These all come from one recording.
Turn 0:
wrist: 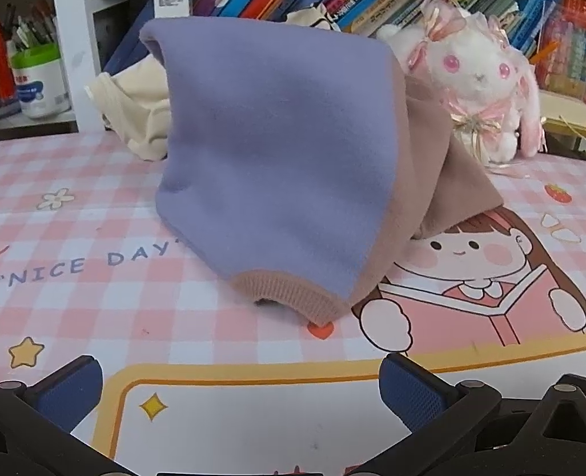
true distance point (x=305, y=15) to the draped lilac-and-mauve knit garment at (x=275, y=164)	29.2 centimeters
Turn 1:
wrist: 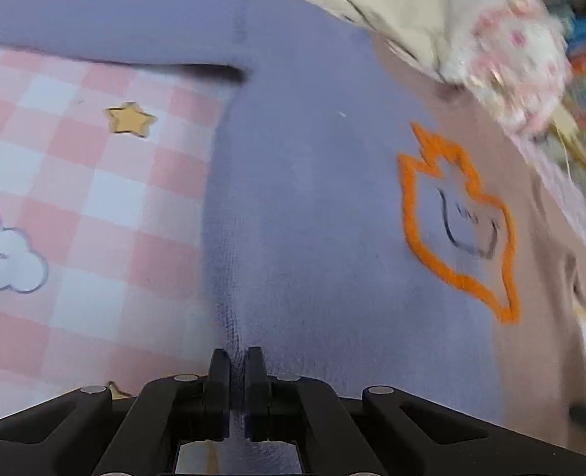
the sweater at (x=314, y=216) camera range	22.2 centimeters
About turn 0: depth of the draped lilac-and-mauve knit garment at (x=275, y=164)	31.2 centimeters
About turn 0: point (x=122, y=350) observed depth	24.4 centimeters
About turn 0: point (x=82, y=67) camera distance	45.1 centimeters
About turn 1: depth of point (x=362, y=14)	43.5 centimeters
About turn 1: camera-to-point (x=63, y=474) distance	5.9 centimeters
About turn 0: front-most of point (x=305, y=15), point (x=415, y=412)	Point (x=415, y=412)
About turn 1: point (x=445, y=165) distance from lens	33.8 centimeters
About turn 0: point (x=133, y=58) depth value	52.0 centimeters
